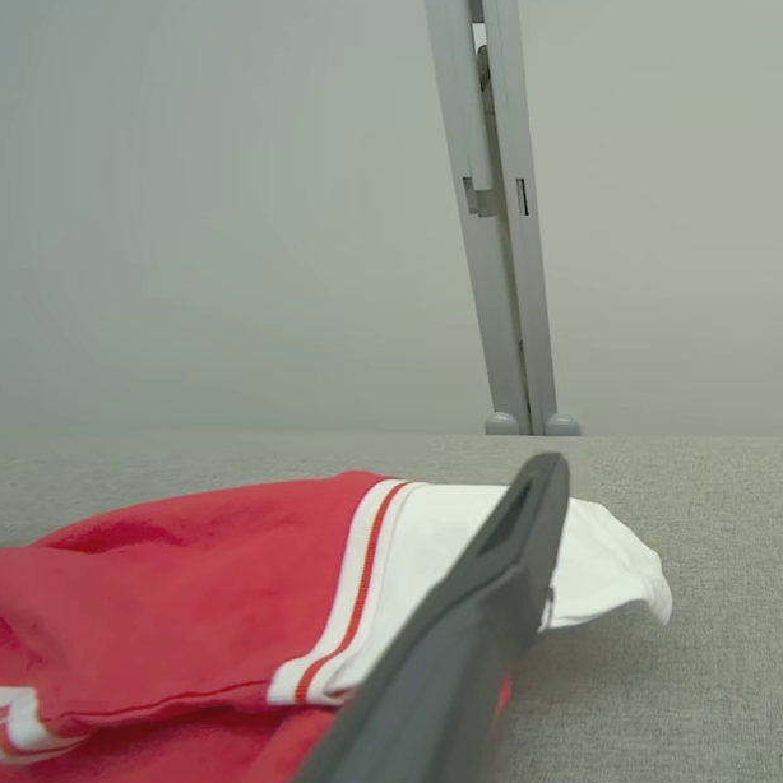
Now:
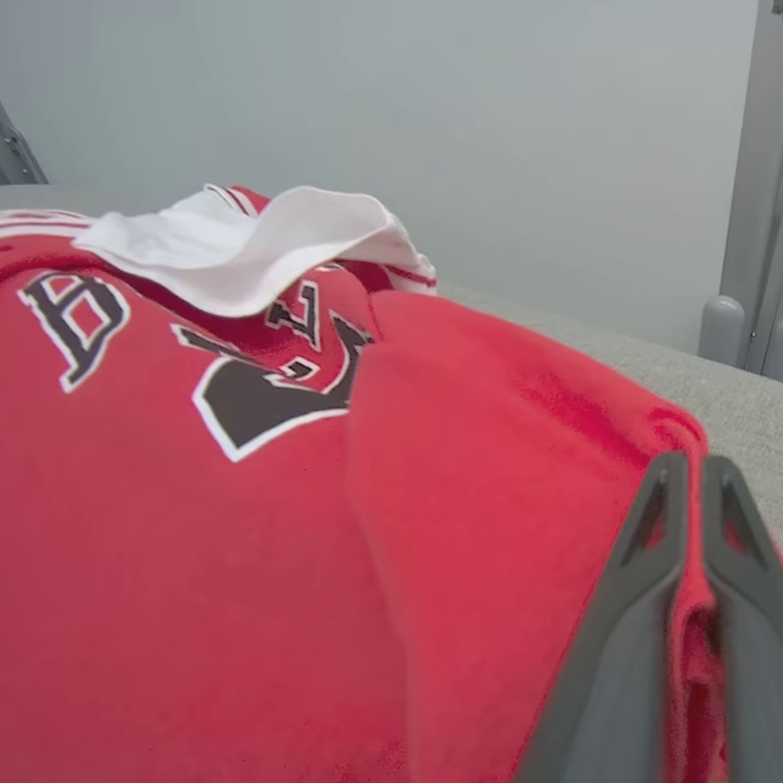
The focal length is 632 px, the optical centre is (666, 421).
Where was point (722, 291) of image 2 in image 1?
[496, 409]
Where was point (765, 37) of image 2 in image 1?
[470, 230]
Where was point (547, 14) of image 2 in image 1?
[310, 242]
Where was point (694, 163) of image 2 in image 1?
[447, 322]
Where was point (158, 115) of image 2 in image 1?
out of view
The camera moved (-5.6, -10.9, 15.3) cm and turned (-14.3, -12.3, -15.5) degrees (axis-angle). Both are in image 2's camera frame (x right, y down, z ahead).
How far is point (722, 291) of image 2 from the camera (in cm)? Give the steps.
Match in image 1: (496, 409)
Lens distortion: small
Without the rotation = (496, 409) rotated by (14.3, 12.3, 15.5) degrees = (661, 224)
Shift in y = 224 - 291 = -67 px
Pixels from centre = 224 - 421 = -197 px
Depth = (focal length * move down - pixels from centre * move ahead) / shift = (632 * (-10.9) - (-197) * 15.3) / (-67) = (-6888.8 - (-3014.1)) / (-67) = -3874.7 / (-67) = 57.8 cm
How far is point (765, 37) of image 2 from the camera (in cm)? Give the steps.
Match in image 1: (470, 230)
Lens distortion: small
Without the rotation = (470, 230) rotated by (14.3, 12.3, 15.5) degrees = (680, 19)
Shift in x = 680 - 765 = -85 px
Pixels from centre = 680 - 666 = 14 px
Depth = (focal length * move right - pixels from centre * move ahead) / shift = (632 * (-5.6) - 14 * 15.3) / (-85) = (-3539.2 - 214.2) / (-85) = -3753.4 / (-85) = 44.2 cm
